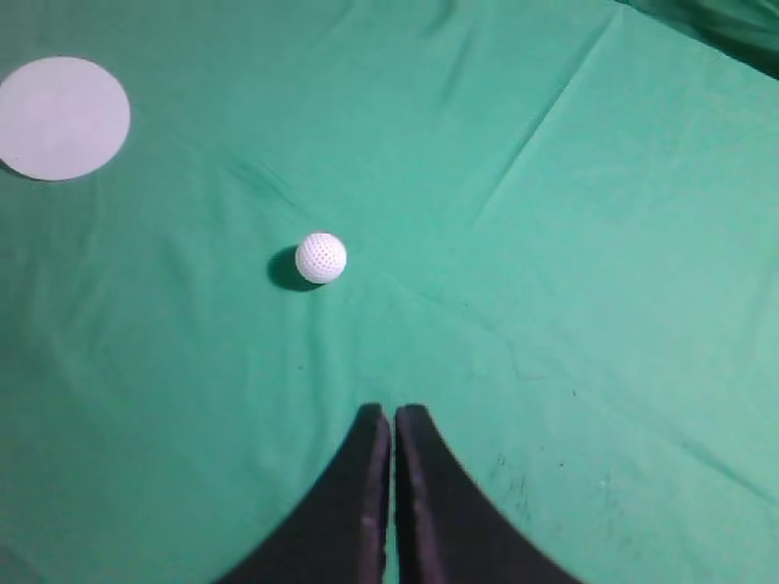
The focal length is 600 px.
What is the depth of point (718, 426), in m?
0.450
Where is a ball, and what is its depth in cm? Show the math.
Pixel: (321, 258)
Endpoints: (302, 277), (339, 240)
Span in the image = √((339 - 302)² + (277 - 240)²) = 52 px
True span ≈ 4.1 cm
Depth = focal length · true span / span in the image = 600 · 4.1 / 52 = 47.3 cm
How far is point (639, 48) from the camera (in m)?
0.580
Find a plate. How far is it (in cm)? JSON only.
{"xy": [61, 117], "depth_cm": 54.1}
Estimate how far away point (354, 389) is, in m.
0.460
